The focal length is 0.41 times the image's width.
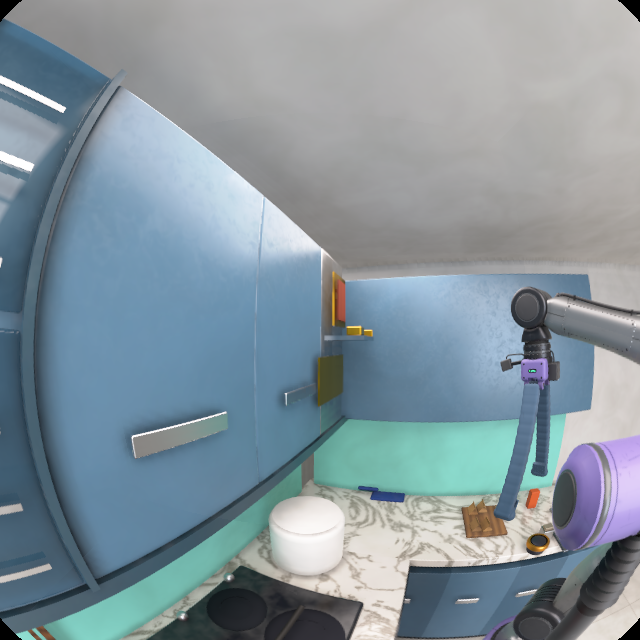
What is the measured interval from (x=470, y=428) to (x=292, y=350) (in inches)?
47.70

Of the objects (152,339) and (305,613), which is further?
(305,613)

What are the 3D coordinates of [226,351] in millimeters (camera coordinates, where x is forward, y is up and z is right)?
(570, -71, -212)

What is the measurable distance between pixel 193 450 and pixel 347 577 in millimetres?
932

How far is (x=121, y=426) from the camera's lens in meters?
0.306

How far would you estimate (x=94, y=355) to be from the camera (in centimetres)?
27.9

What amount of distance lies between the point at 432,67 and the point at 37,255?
3.113 ft

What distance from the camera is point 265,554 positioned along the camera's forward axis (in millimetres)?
859

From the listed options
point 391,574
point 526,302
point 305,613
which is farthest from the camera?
point 391,574

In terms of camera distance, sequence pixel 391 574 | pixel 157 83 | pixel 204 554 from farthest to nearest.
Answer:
pixel 391 574 > pixel 204 554 > pixel 157 83

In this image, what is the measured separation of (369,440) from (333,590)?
967 millimetres

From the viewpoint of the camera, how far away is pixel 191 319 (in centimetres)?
47.4

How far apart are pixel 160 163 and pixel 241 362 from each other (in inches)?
18.95

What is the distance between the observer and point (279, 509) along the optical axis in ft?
3.022

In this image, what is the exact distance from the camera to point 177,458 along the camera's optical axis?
15.82 inches

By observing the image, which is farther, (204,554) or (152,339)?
(204,554)

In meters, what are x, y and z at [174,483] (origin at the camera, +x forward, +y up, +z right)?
(0.381, -0.311, -0.277)

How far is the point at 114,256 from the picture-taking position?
311 mm

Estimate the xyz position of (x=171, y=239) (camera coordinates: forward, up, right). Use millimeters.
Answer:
(421, 149, -276)

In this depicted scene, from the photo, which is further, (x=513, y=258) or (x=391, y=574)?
(x=513, y=258)

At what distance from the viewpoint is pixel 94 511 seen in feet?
0.707

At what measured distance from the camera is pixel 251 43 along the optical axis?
395 millimetres

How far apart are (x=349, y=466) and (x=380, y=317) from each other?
998 millimetres
